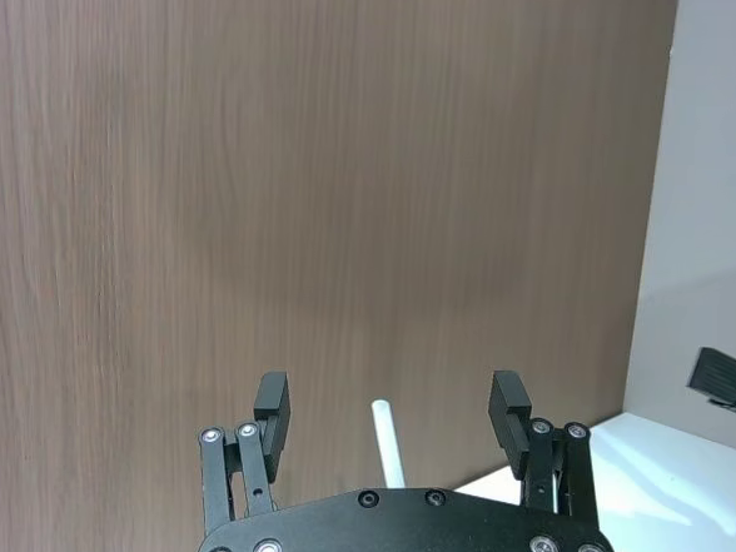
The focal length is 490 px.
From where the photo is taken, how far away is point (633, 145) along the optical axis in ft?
2.076

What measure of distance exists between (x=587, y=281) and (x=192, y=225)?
50.5cm

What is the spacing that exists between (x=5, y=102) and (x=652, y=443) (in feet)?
2.586

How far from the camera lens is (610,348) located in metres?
0.706

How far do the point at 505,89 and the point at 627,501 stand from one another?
44.9 cm

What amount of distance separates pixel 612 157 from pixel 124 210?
55.6 centimetres

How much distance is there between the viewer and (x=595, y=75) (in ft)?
1.781

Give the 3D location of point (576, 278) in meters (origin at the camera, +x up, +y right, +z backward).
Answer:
(-0.003, 0.257, -0.602)

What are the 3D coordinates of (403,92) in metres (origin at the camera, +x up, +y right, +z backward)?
(0.142, 0.028, -0.383)

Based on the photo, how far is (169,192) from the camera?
0.288 m

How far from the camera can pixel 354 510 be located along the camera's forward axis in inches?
4.76

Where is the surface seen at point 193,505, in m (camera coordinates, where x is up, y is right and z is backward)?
(-0.156, -0.119, -0.330)

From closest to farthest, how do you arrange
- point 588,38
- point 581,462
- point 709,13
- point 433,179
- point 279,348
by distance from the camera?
point 581,462 < point 279,348 < point 433,179 < point 588,38 < point 709,13

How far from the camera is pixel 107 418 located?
0.936 feet

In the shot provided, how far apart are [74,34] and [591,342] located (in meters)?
0.649

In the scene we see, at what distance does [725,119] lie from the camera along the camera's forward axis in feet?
2.038

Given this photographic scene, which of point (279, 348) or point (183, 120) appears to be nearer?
point (183, 120)

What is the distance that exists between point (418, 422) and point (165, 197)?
1.003 ft

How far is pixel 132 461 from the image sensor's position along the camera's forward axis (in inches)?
11.76

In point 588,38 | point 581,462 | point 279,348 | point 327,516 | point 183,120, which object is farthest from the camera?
point 588,38

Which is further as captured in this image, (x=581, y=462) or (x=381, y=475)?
(x=381, y=475)

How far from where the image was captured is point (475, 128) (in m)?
0.440

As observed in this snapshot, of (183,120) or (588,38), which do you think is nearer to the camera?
(183,120)
